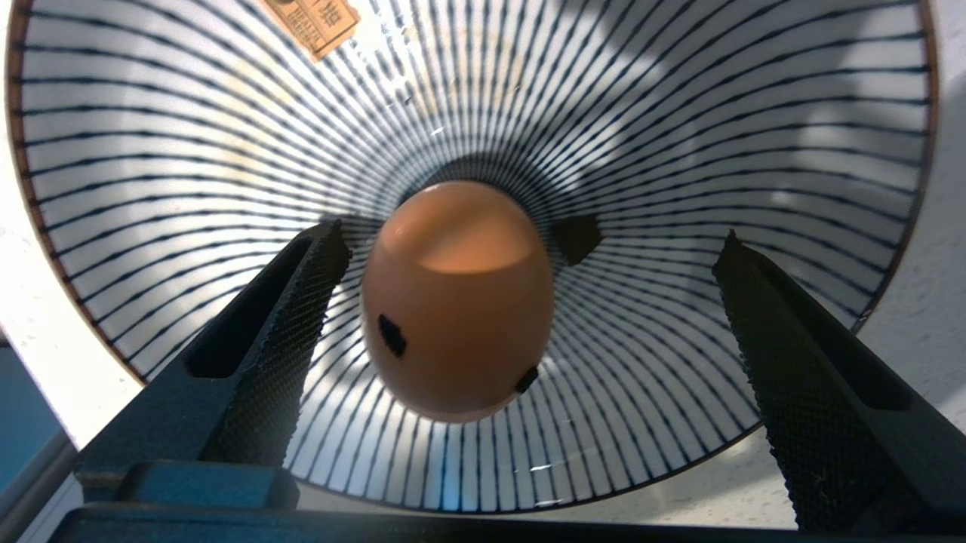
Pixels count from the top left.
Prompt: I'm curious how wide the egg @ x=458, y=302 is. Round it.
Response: 4 centimeters

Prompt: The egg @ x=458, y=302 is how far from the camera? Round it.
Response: 10 centimeters

